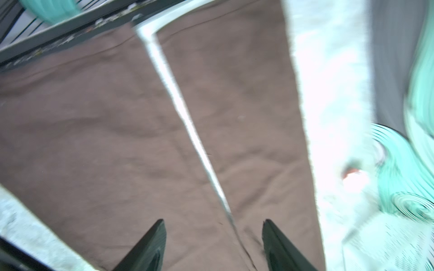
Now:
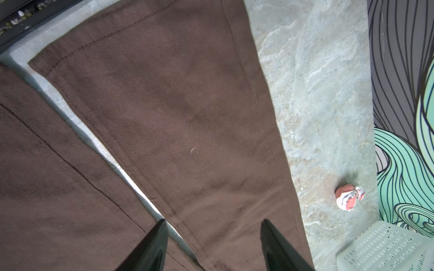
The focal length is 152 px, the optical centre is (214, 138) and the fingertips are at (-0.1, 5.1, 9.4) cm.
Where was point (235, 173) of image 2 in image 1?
[268, 143]
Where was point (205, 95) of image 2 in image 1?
[254, 75]
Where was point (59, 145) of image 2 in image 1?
[153, 98]
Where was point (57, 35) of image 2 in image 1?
[171, 19]
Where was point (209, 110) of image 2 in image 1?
[255, 87]
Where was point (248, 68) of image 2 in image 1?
[285, 59]
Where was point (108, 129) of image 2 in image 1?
[188, 91]
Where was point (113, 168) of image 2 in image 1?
[185, 123]
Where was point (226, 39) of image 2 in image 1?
[274, 35]
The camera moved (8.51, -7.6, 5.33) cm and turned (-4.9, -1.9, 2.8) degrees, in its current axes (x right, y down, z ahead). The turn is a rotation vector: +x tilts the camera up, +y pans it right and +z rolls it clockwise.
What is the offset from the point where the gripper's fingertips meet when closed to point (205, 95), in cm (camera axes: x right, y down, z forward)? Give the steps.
Match in image 1: (254, 75)
Lens distortion: small
Without the rotation = (254, 75) rotated by (4.9, 1.9, -2.8) degrees = (258, 56)
Shift in x = 258 - 205 = 53 px
Pixels from centre = 258 - 214 = 44 px
Depth = (focal length * move right - pixels from centre * move ahead) / shift = (152 * 8.51 - 44 * 5.33) / 53 = (1293.52 - 234.52) / 53 = 1059 / 53 = 20.0 cm
Right of the camera: about -1.1 cm
Down from the camera: about -5.3 cm
Offset = (right, down, depth) - fingertips = (-1.1, -5.3, 20.0) - (-0.1, 5.1, 9.4) = (-1.0, -10.4, 10.6) cm
Between the fingers? no
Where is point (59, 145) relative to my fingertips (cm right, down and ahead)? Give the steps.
Match in image 1: (153, 98)
Lens distortion: small
Without the rotation = (153, 98) rotated by (4.9, 1.9, -2.8) degrees = (155, 87)
Shift in x = 155 - 59 = 96 px
Pixels from centre = 155 - 214 = -59 px
Depth = (focal length * move right - pixels from centre * move ahead) / shift = (152 * 8.51 - (-59) * 5.33) / 96 = (1293.52 - (-314.47)) / 96 = 1607.99 / 96 = 16.7 cm
Right of the camera: about -17.0 cm
Down from the camera: about 0.6 cm
Offset = (right, down, depth) - fingertips = (-17.0, 0.6, 16.7) - (-0.1, 5.1, 9.4) = (-16.9, -4.5, 7.3) cm
Between the fingers? no
